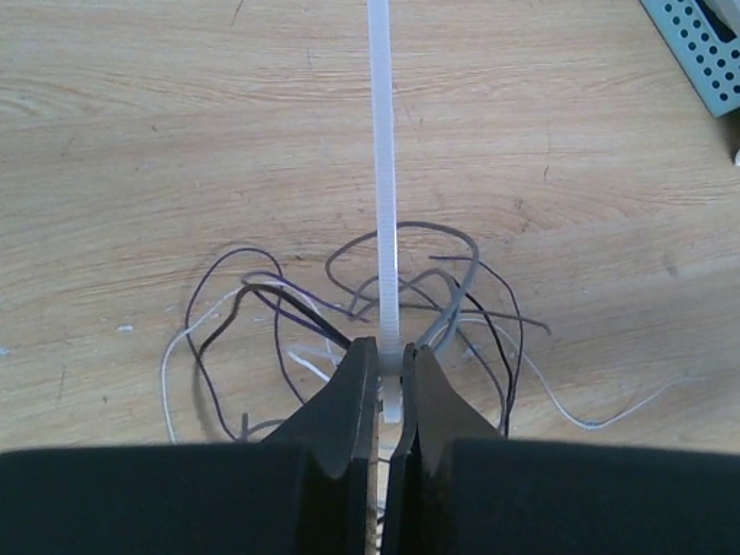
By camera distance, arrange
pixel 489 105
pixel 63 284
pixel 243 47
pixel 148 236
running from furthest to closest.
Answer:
pixel 489 105 → pixel 243 47 → pixel 148 236 → pixel 63 284

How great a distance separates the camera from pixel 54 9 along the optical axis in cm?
37.4

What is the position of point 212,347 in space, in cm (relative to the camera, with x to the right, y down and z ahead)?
(-9.8, 4.4, 35.7)

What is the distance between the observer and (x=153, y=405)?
0.34 metres

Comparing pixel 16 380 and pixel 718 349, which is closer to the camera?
pixel 16 380

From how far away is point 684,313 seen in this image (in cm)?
49.2

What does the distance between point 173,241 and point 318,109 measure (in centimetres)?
14.3

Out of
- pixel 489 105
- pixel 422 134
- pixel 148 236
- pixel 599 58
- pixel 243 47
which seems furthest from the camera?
pixel 599 58

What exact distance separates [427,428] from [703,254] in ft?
1.73

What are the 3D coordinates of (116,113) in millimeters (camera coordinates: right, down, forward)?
(-162, -105, 371)

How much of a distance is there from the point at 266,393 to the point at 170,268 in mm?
99

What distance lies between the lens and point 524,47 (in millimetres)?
501

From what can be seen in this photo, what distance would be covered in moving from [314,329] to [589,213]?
0.26 m

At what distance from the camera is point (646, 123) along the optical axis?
52.9 centimetres

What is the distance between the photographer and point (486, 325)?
424 millimetres

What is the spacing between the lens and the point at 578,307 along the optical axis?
456 millimetres

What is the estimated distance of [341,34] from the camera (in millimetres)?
441

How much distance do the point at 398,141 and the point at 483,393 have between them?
0.656ft

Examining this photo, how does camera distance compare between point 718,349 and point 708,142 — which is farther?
point 708,142

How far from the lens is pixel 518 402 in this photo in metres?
0.42

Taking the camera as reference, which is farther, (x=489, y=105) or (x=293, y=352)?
(x=489, y=105)

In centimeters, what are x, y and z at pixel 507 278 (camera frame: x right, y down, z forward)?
(10.7, 0.1, 44.0)

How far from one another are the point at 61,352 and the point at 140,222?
0.295 feet
